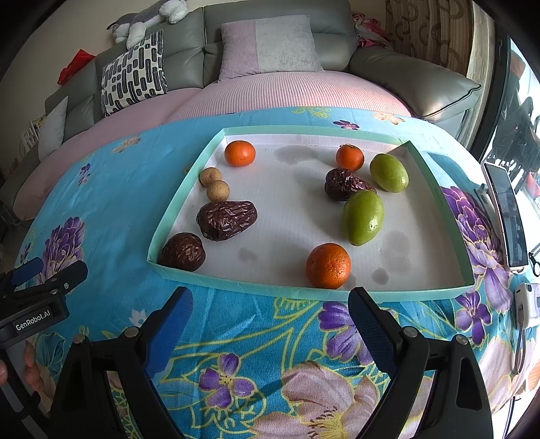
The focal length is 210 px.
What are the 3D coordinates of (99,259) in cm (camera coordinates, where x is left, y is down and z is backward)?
(21.3, 3.4, -19.3)

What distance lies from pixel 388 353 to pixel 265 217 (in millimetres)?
166

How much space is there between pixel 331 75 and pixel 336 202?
621mm

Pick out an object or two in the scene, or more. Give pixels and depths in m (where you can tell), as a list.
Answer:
- shallow teal-rimmed tray [270, 287]: 0.135 m
- stand [485, 197]

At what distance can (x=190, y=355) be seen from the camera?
131 mm

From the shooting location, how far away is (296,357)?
12.7cm

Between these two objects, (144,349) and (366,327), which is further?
(366,327)

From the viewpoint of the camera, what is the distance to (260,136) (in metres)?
0.284

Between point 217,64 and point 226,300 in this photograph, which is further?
point 217,64

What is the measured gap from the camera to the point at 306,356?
12.7 centimetres

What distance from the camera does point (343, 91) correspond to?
1.436ft

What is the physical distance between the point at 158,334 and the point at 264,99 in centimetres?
52.9

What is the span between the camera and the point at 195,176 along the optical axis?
0.761 feet

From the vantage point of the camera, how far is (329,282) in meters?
0.135

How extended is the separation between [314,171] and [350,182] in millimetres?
65

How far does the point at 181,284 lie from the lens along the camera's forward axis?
172 mm

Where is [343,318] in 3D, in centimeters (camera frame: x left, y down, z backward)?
(-5.7, 6.6, -14.3)

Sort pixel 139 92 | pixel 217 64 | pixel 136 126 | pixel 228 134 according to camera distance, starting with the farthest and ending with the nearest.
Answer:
1. pixel 217 64
2. pixel 139 92
3. pixel 136 126
4. pixel 228 134
